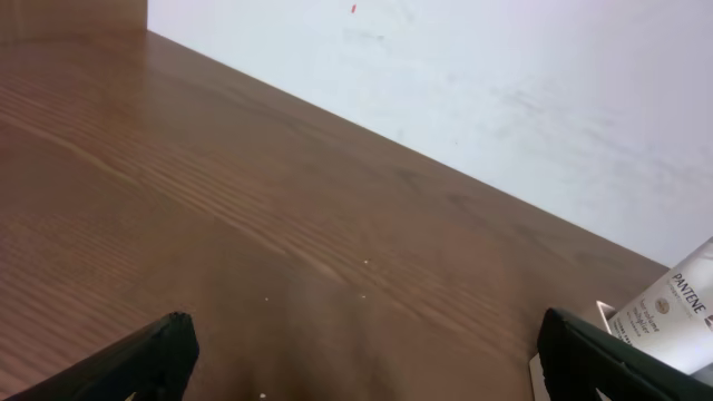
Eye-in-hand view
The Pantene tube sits 237 mm from the gripper's fingertips.
